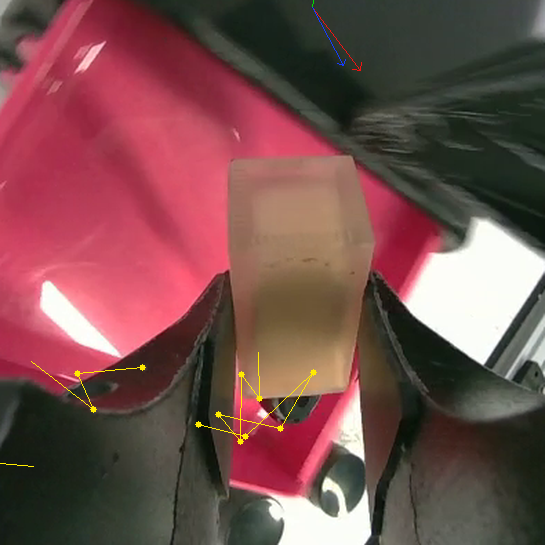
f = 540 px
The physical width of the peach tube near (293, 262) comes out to 3.2 cm.
